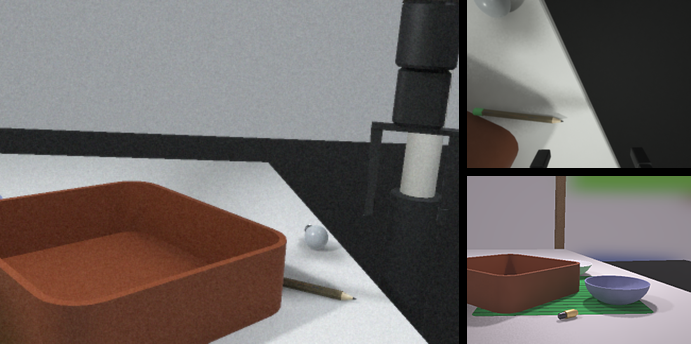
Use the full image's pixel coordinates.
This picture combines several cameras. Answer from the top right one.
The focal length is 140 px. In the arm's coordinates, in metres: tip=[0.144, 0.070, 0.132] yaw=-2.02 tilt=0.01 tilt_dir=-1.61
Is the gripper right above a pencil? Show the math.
Pencil: pixel (515, 116)
Where the gripper would land: (589, 107)
Gap right in the picture ≈ -0.102 m
Gap up in the picture ≈ -0.007 m
Picture right, in the arm's axes = (cos(yaw), sin(yaw)) = (cos(-2.02), sin(-2.02)) = (-0.434, -0.901)
Picture up, in the arm's axes = (-sin(yaw), cos(yaw)) = (0.901, -0.434)
Move = gap right × picture right + gap up × picture up = -0.102 × (-0.434, -0.901) + (-0.007) × (0.901, -0.434) = (0.038, 0.095) m
Target = tip + move = (0.144, 0.070) + (0.038, 0.095) = (0.182, 0.165) m
Length of the move = √(0.038² + 0.095²) = 0.102 m
Lined up (within 0.02 m)? 0.102 ≥ 0.02, so no
